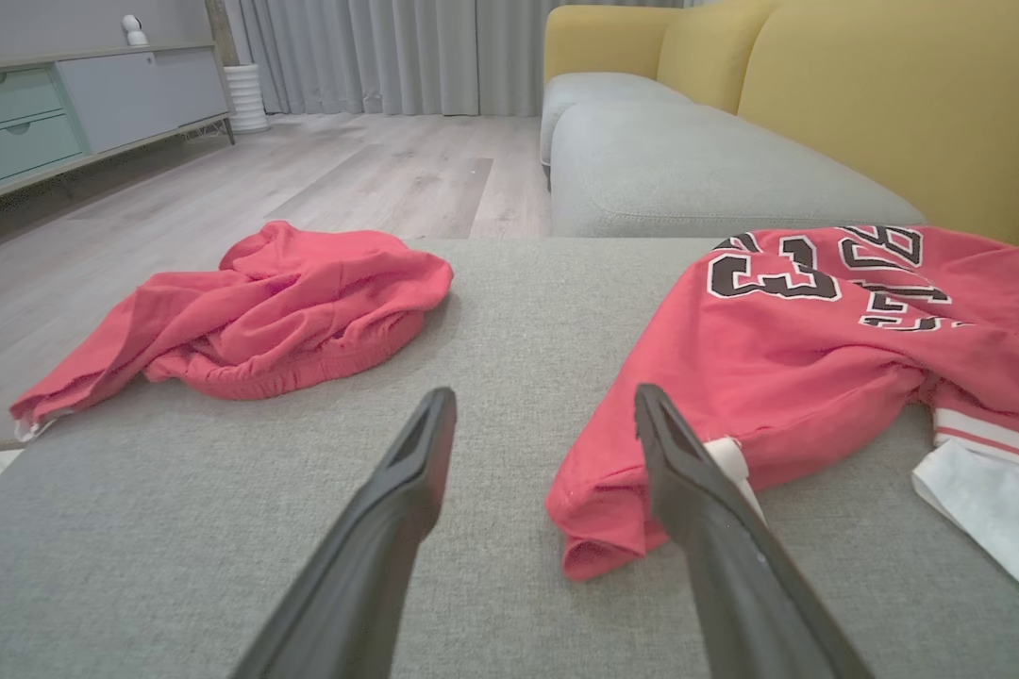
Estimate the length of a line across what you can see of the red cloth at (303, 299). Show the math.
Real span ~ 25.8 cm
Opposite edges: (58, 365), (446, 262)
Apparent span = sqrt((446 - 58)**2 + (365 - 262)**2) = 401 px
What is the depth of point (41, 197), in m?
1.779
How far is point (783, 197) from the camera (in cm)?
70.0
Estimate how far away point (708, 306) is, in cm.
29.0
